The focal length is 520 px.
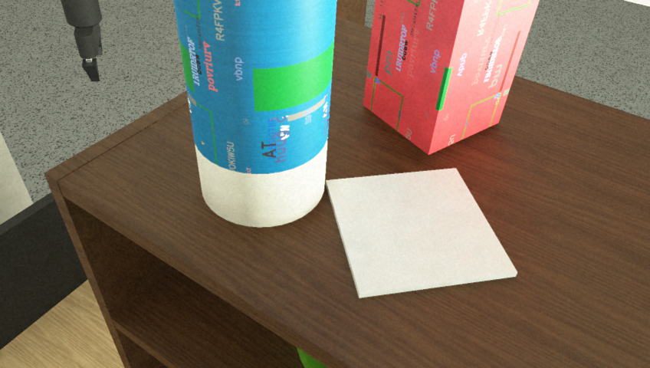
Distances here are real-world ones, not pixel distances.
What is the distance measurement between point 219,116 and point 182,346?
225 mm

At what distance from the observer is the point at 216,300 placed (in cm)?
43.0

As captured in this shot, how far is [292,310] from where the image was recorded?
9.98 inches

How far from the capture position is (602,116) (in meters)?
0.40

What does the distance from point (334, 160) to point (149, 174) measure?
118mm

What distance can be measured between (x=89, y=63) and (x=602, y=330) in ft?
2.98

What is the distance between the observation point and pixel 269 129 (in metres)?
0.25

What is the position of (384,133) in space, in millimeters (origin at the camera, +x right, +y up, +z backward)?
(42, 36, -368)

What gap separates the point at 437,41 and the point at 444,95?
0.109ft

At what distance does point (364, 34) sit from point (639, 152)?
25.0cm

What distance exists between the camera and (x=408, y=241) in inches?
11.28

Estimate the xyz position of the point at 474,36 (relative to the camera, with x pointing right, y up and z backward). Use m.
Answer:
(0.088, 0.087, -0.302)

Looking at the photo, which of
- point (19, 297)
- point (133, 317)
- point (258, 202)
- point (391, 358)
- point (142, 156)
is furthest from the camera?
point (19, 297)

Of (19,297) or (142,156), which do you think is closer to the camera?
(142,156)

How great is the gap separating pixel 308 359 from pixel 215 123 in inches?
7.37

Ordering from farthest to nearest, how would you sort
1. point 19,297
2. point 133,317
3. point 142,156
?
point 19,297
point 133,317
point 142,156

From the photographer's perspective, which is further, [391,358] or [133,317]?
[133,317]

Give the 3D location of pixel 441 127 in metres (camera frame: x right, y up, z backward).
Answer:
(0.076, 0.037, -0.339)

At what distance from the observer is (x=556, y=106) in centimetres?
40.6

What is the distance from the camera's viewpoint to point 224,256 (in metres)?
0.28

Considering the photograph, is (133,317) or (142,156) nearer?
(142,156)

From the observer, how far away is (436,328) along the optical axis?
0.819ft

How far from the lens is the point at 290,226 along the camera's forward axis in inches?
11.62
